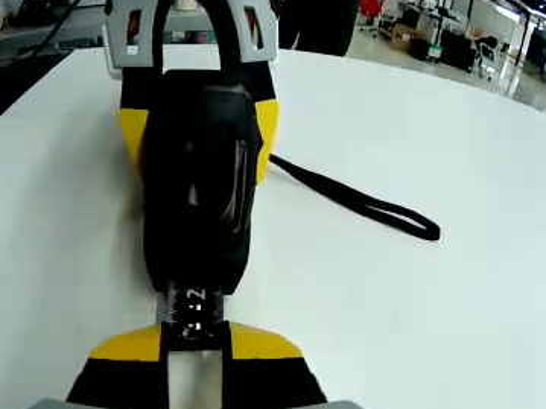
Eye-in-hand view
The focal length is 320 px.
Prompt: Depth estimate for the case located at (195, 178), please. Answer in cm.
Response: 11.2

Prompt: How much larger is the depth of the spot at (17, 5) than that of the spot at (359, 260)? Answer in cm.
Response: 56.5

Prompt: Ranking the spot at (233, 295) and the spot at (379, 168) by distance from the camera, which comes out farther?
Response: spot at (379, 168)

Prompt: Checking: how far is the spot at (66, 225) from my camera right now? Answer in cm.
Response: 15.9

